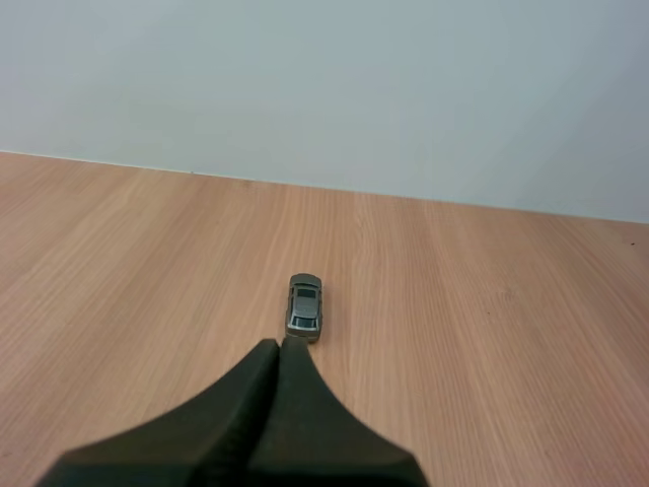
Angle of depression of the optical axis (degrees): 35
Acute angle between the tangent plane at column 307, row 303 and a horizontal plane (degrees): 3
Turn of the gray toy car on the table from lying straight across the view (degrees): 89
